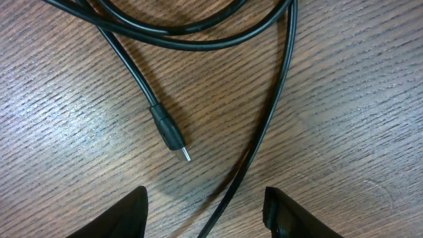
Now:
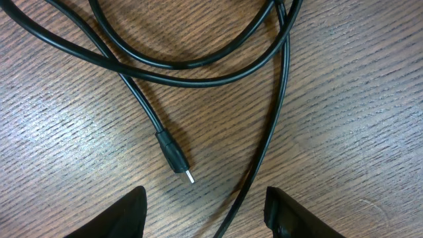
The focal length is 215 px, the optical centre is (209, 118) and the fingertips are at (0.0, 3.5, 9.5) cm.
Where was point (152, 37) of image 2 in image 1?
[144, 0]
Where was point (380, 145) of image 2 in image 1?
[389, 123]
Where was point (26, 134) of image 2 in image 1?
[10, 108]
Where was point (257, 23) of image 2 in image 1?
out of view
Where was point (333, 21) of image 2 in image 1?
out of view
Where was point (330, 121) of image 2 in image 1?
[336, 97]
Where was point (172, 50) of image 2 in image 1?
[167, 15]
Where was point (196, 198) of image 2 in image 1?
[193, 177]
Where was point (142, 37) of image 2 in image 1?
[133, 0]
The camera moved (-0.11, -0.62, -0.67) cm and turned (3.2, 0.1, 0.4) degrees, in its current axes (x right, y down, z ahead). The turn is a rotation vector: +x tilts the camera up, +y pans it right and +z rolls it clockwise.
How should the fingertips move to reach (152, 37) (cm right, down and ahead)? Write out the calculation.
Match in image 1: (144, 0)
Lens distortion: small
Corrected for the turn = (144, 0) rotated by (-3.2, -0.1, -0.4) degrees = (145, 16)
Parallax in y = 16 - 37 = -21 px
Pixels from centre = 16 - 118 = -102 px
Depth = (focal length * move down - pixels from centre * move ahead) / parallax = (215 * (-0.62) - (-102) * (-0.67)) / (-21) = (-133.3 - 68.34) / (-21) = -201.64 / (-21) = 9.6 cm
Right of the camera = (x - centre x) * depth / focal length = (152 - 209) * 9.6 / 215 = -2.5 cm
Down from the camera = (y - centre y) * depth / focal length = (37 - 118) * 9.6 / 215 = -3.6 cm
Offset = (right, down, depth) - fingertips = (-2.5, -3.6, 9.6) - (0.0, 3.5, 9.5) = (-2.5, -7.1, 0.1) cm
Between the fingers? no
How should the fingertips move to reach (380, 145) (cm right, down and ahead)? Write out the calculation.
Match in image 1: (389, 123)
Lens distortion: small
Corrected for the turn = (389, 123) rotated by (-3.2, -0.1, -0.4) degrees = (389, 134)
Parallax in y = 134 - 145 = -11 px
Pixels from centre = 134 - 118 = 16 px
Depth = (focal length * move down - pixels from centre * move ahead) / parallax = (215 * (-0.62) - 16 * (-0.67)) / (-11) = (-133.3 - (-10.72)) / (-11) = -122.58 / (-11) = 11.1 cm
Right of the camera = (x - centre x) * depth / focal length = (380 - 209) * 11.1 / 215 = 8.8 cm
Down from the camera = (y - centre y) * depth / focal length = (145 - 118) * 11.1 / 215 = 1.4 cm
Offset = (right, down, depth) - fingertips = (8.8, 1.4, 11.1) - (0.0, 3.5, 9.5) = (8.8, -2.1, 1.6) cm
Between the fingers? no
